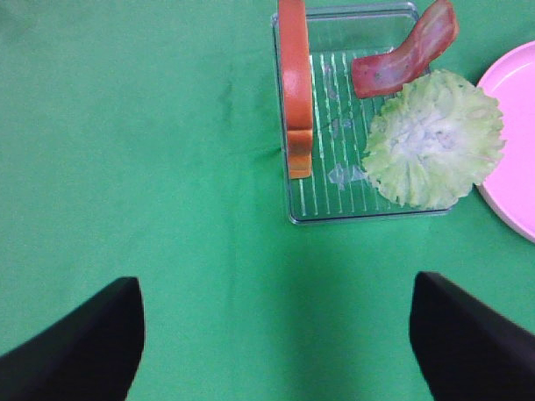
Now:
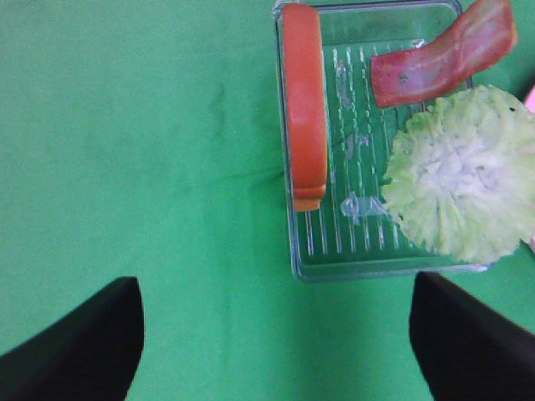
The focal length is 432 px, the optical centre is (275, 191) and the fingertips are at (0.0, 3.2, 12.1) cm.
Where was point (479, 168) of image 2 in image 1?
[438, 132]
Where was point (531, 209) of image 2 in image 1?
[480, 159]
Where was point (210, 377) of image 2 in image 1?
[217, 319]
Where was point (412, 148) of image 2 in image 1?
[386, 126]
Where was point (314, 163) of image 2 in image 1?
[301, 104]
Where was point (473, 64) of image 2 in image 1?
[428, 54]
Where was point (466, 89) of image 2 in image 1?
[424, 75]
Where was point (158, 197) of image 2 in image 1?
[175, 170]
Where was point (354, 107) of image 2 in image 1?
[338, 98]
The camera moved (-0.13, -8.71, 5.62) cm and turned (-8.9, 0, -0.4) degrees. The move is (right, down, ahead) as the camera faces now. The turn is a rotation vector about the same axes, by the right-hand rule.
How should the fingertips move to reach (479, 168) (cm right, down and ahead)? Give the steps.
Same point in image 1: (438, 132)
Lens distortion: small
With the camera's turn undone = (438, 132) rotated by (8.9, 0, 0.4) degrees = (444, 63)
Shift in y = 63 − 168 = -105 px
Pixels from centre = 63 − 191 = -128 px
Depth = (focal length × move down − pixels from centre × move ahead) ÷ shift = (432 × (-8.71) − (-128) × 5.62) ÷ (-105) = (-3762.72 − (-719.36)) ÷ (-105) = -3043.36 ÷ (-105) = 29.0 cm
Right of the camera = (x − centre x) × depth ÷ focal length = (479 − 275) × 29.0 ÷ 432 = 13.7 cm
Down from the camera = (y − centre y) × depth ÷ focal length = (168 − 191) × 29.0 ÷ 432 = -1.5 cm
From the fingertips = (right, down, depth) − fingertips = (13.7, -1.5, 29.0) − (0.0, 3.2, 12.1) = (13.7, -4.7, 16.9) cm
Is that point where the fingertips would close? no
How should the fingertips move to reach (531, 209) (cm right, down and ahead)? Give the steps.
Same point in image 1: (480, 159)
Lens distortion: small
With the camera's turn undone = (480, 159) rotated by (8.9, 0, 0.4) degrees = (485, 92)
Shift in y = 92 − 209 = -117 px
Pixels from centre = 92 − 191 = -99 px
Depth = (focal length × move down − pixels from centre × move ahead) ÷ shift = (432 × (-8.71) − (-99) × 5.62) ÷ (-117) = (-3762.72 − (-556.38)) ÷ (-117) = -3206.34 ÷ (-117) = 27.4 cm
Right of the camera = (x − centre x) × depth ÷ focal length = (531 − 275) × 27.4 ÷ 432 = 16.2 cm
Down from the camera = (y − centre y) × depth ÷ focal length = (209 − 191) × 27.4 ÷ 432 = 1.1 cm
From the fingertips = (right, down, depth) − fingertips = (16.2, 1.1, 27.4) − (0.0, 3.2, 12.1) = (16.2, -2.1, 15.3) cm
Is that point where the fingertips would close? no
